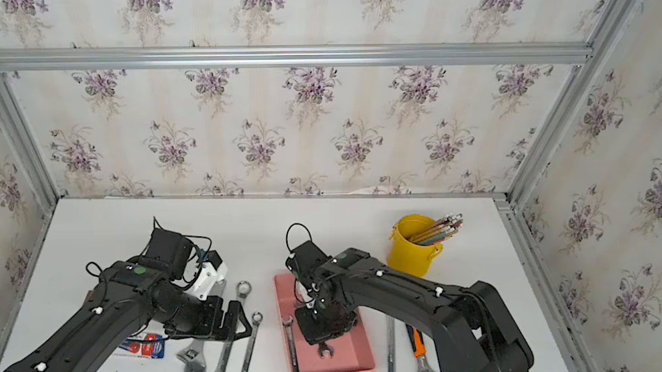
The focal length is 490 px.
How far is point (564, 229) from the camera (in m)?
1.10
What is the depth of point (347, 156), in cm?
119.3
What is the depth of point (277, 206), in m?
1.23
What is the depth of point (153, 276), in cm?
62.4
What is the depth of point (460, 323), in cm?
54.3
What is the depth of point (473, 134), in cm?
115.1
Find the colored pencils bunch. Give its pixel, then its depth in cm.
(441, 230), 96.3 cm
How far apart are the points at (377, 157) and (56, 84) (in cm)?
74.3
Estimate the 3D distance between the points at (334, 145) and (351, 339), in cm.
47.1
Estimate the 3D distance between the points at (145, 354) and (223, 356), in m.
0.15
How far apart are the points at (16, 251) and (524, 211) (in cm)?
124.9
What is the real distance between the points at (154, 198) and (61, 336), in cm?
77.9
